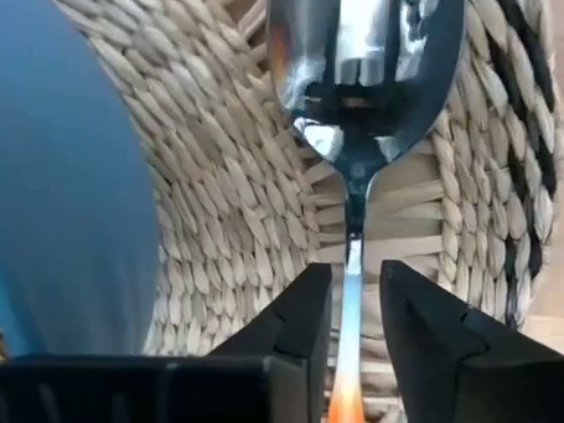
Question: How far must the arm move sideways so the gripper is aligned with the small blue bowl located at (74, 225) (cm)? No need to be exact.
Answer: 6 centimetres left.

